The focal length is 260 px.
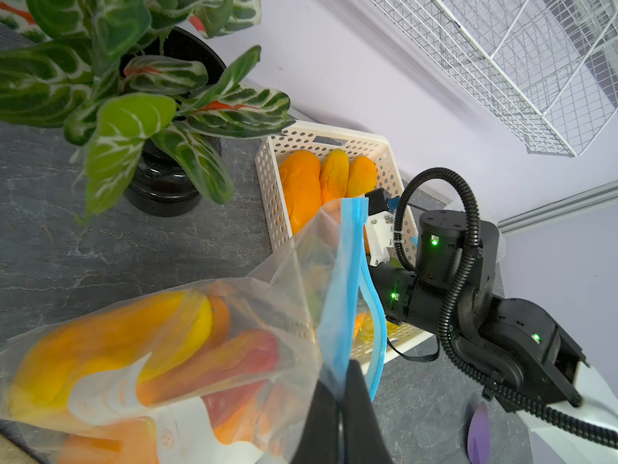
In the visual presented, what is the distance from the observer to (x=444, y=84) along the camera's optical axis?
1.471 ft

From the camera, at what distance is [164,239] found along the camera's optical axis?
34.4 centimetres

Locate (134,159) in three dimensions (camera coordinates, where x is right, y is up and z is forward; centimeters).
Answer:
(-8.1, 3.2, 13.0)

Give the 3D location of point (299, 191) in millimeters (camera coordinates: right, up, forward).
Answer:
(-12, 56, 394)

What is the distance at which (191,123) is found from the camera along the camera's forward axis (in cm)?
15.0

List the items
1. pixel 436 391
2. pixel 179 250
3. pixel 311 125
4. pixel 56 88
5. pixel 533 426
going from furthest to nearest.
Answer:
pixel 436 391, pixel 311 125, pixel 179 250, pixel 533 426, pixel 56 88

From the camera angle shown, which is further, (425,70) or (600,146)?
(600,146)

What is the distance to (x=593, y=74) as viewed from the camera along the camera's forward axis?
0.379m

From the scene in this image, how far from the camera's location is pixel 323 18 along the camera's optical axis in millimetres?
392

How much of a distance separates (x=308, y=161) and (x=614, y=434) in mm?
409

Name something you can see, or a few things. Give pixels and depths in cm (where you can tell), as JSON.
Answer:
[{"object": "bag", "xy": [200, 321]}, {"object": "basket", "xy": [269, 188], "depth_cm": 38.7}]

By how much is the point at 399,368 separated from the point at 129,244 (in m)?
0.444

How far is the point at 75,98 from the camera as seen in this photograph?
14.4 centimetres

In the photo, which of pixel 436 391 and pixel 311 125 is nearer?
pixel 311 125

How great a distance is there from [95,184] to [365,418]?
123 mm

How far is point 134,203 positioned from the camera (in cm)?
33.4

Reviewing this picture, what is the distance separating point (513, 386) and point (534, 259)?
2.338 feet

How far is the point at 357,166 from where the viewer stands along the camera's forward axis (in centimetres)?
45.6
